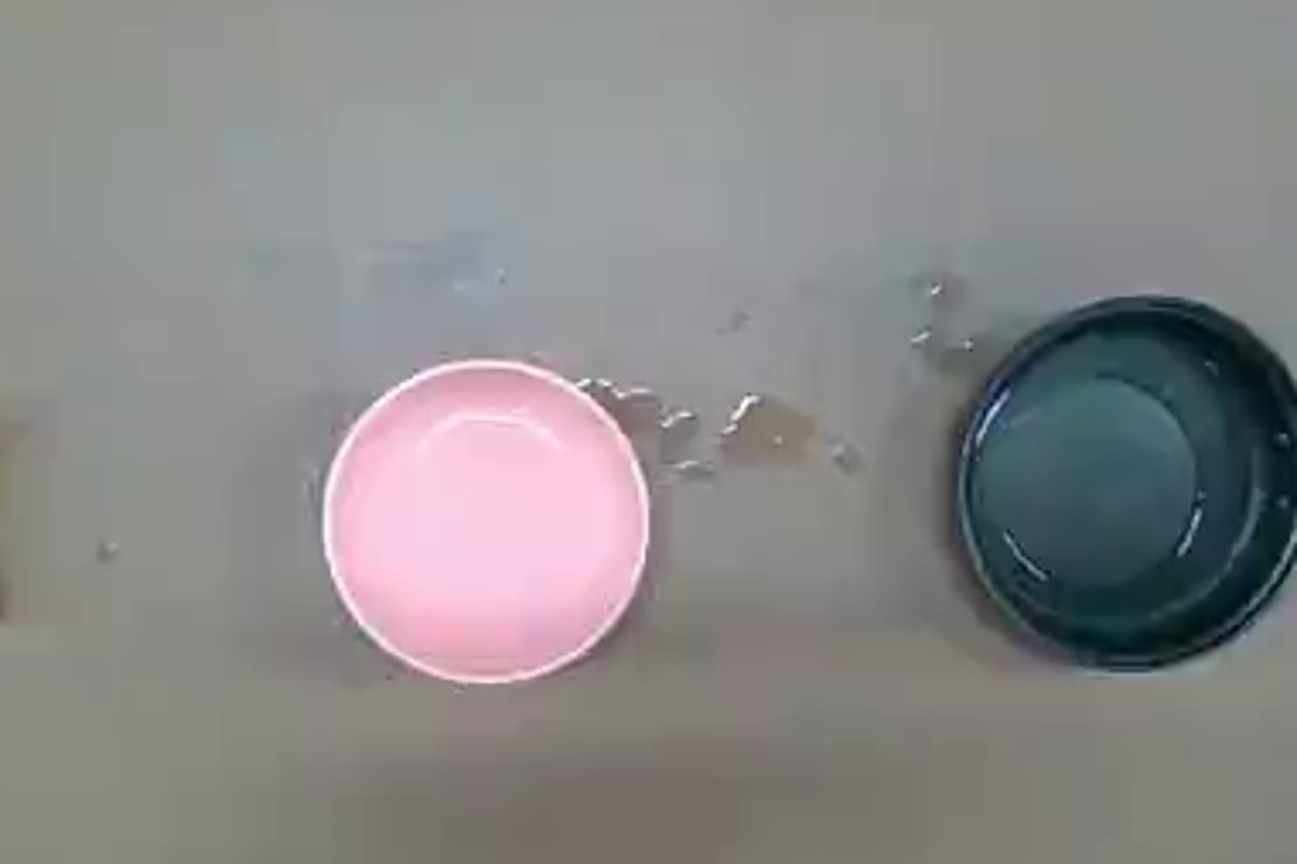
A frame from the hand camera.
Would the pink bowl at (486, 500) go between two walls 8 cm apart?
nope

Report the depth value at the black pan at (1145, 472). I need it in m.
Roughly 0.602 m from the viewpoint.

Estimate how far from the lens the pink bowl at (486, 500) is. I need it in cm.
About 58.6 cm from the camera.

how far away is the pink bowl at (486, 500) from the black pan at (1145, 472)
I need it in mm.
It's about 301 mm.

